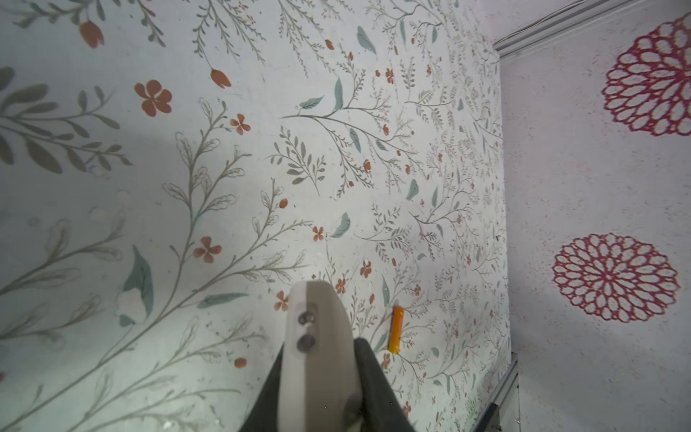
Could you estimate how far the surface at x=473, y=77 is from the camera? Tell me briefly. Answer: Looks like 47.1 centimeters.
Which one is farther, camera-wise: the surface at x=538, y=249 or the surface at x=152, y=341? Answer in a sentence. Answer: That would be the surface at x=538, y=249.
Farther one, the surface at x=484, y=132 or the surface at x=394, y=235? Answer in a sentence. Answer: The surface at x=484, y=132 sits farther back.
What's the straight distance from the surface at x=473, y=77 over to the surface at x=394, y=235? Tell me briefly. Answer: 40.1 centimeters
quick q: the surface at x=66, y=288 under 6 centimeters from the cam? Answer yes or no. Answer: no
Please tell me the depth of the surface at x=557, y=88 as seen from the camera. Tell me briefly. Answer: Depth: 56.7 centimeters.
